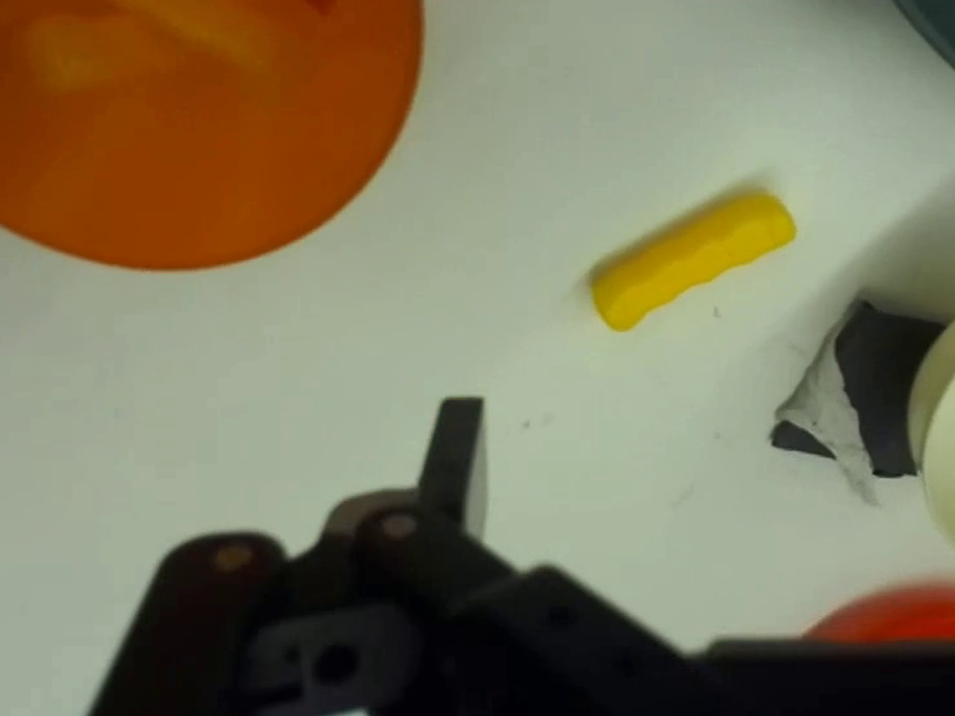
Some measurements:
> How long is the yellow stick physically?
About 2.1 inches.
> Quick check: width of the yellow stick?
About 0.6 inches.
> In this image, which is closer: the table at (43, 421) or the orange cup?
The orange cup is closer to the camera.
